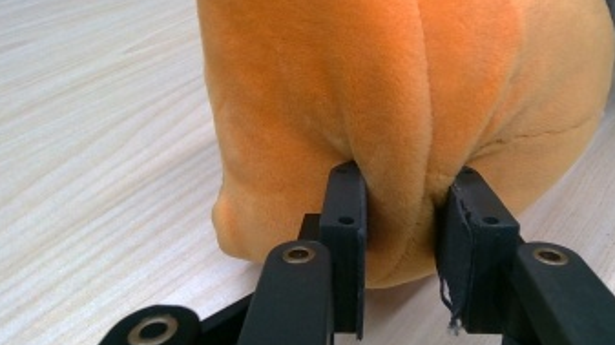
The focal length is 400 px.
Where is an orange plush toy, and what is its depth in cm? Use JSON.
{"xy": [413, 64], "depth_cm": 7.7}
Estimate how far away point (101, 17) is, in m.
0.272
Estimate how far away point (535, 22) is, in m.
0.098
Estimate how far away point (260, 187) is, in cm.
10.3
